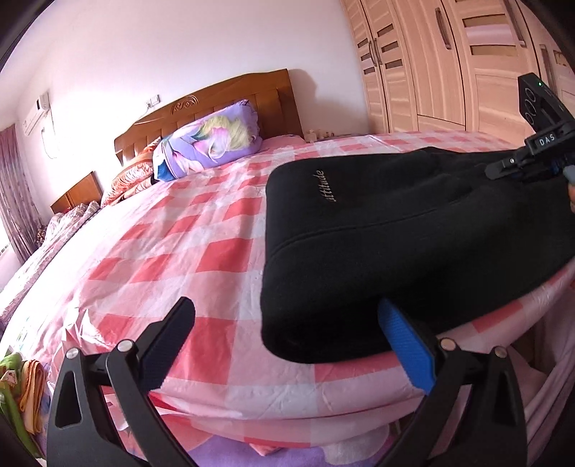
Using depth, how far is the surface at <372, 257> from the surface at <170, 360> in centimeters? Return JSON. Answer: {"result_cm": 10.8}
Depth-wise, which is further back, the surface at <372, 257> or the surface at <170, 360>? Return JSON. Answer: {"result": "surface at <372, 257>"}
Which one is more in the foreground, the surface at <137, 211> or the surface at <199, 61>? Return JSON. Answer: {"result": "surface at <137, 211>"}
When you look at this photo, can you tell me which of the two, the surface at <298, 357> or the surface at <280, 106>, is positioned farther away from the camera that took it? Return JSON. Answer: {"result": "surface at <280, 106>"}
